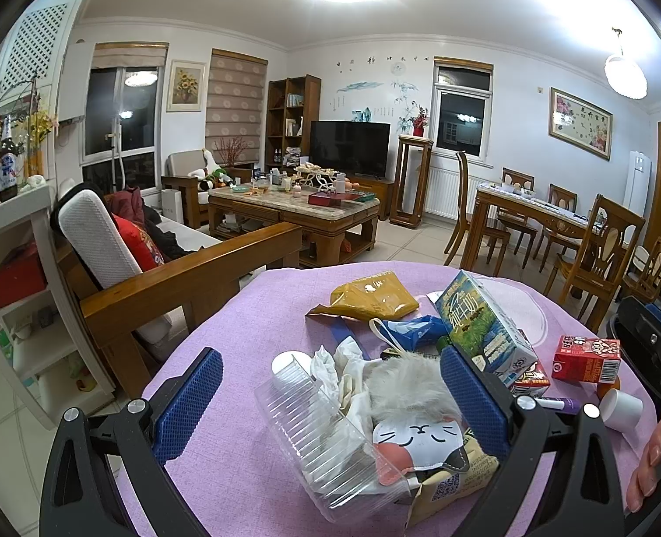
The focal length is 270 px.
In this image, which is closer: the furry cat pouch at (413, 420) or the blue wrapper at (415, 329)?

The furry cat pouch.

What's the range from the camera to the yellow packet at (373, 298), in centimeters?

26.8 cm.

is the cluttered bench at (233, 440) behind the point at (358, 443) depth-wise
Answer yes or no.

Yes.

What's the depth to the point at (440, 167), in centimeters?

315.6 cm.

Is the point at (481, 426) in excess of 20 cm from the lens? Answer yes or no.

No.

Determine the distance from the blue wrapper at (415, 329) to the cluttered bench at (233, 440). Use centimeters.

17.2 cm.

